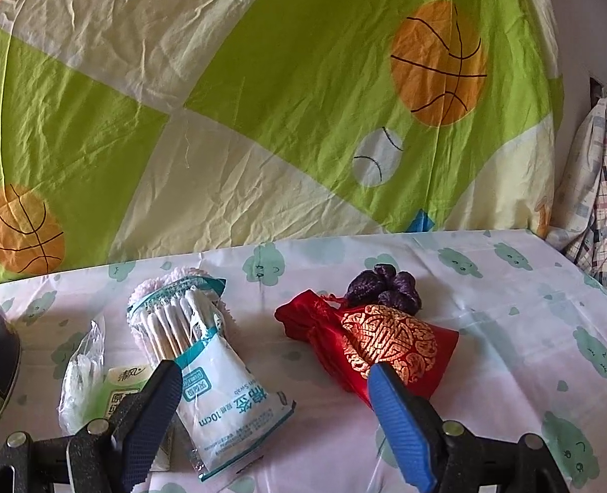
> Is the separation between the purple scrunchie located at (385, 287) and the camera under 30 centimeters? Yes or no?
Yes
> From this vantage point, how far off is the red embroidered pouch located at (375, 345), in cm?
About 17.5 centimeters.
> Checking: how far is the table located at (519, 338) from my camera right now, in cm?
It's 20.4 centimeters away.
